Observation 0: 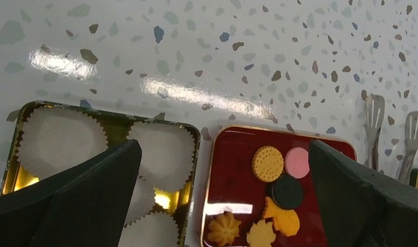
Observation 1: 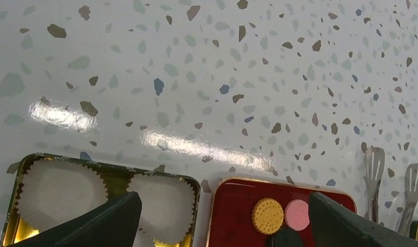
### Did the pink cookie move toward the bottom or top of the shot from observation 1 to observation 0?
top

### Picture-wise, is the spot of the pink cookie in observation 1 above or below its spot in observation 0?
below

